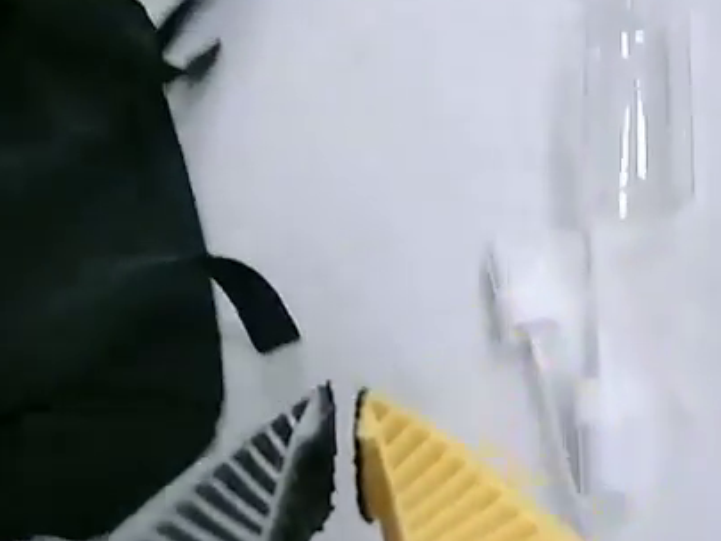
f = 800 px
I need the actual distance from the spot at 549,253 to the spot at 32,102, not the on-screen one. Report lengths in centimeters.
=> Approximately 29.0 cm.
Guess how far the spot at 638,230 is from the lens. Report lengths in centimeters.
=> The spot at 638,230 sits about 31.6 cm away.
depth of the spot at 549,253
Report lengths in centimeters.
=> Roughly 33.3 cm.
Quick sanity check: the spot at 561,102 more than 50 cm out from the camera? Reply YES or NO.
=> NO
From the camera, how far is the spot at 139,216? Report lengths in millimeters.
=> I'd say 446 mm.
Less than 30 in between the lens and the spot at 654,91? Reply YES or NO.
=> YES
